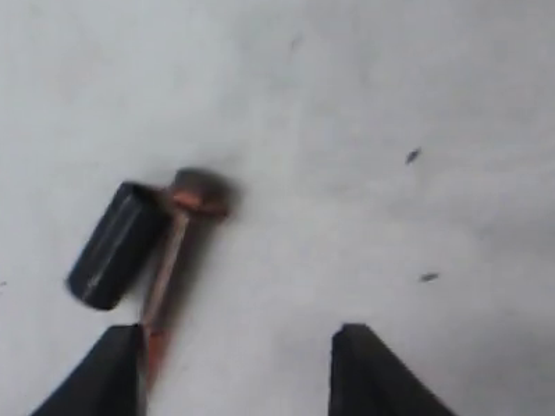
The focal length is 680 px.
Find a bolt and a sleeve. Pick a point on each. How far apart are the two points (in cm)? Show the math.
Bolt: pixel (171, 262), depth ≈ 20.0 cm
Sleeve: pixel (114, 245), depth ≈ 19.8 cm
Gap in the image plane ≈ 1.7 cm
Depth gap = 20.0 − 19.8 = 0.2 cm
Straight-line distance = √(gap in the image plane² + depth gap²) = √(1.7² + 0.2²) = 1.7 cm
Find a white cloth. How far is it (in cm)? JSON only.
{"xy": [477, 52], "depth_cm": 17.5}
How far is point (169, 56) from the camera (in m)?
0.20
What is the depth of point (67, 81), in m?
0.21
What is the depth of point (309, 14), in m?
0.19
